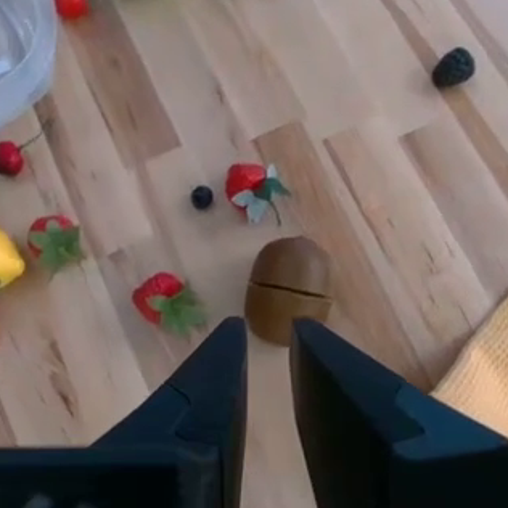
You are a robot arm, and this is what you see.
From the camera's view, which of the two is not the leftmost: the brown kiwi or the dark berry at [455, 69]?
Answer: the dark berry
If only the left half of the picture were blacked out, would the dark berry be mostly blacked out too?
Answer: no
